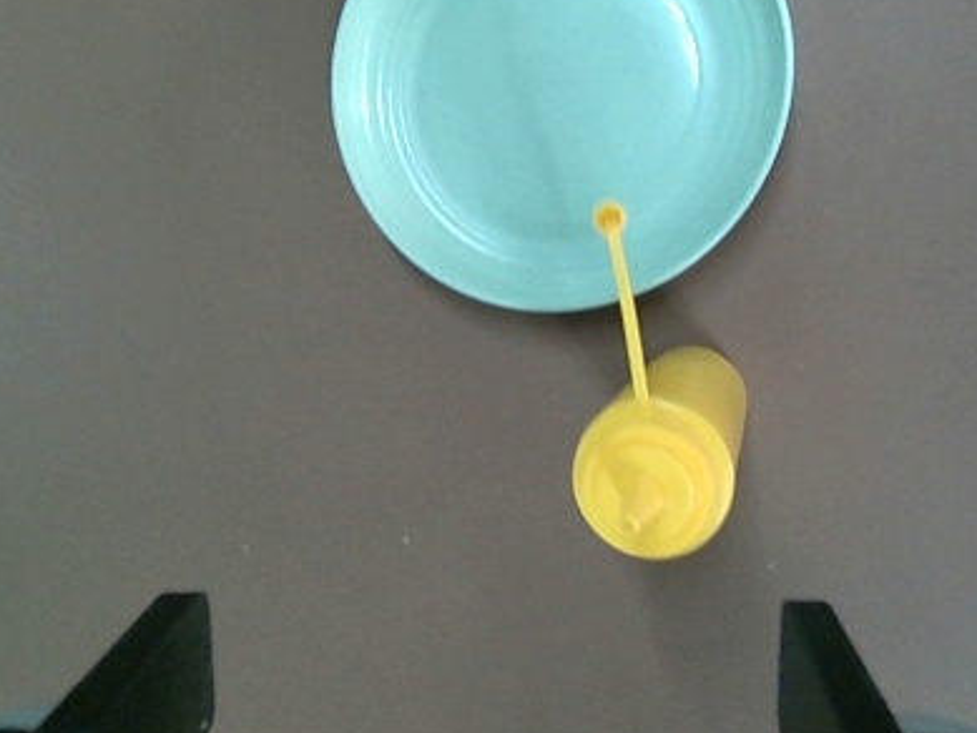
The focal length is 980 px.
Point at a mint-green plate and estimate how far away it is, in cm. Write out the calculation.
Pixel: (566, 38)
Edges: (335, 74), (792, 74)
Apparent size = 792 - 335 = 457 px
Actual size ≈ 19.8 cm
Depth = focal length · actual size / apparent size = 980 · 19.8 / 457 = 42.5 cm
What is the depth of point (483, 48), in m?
0.434
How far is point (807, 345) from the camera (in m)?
0.409
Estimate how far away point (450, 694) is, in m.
0.442
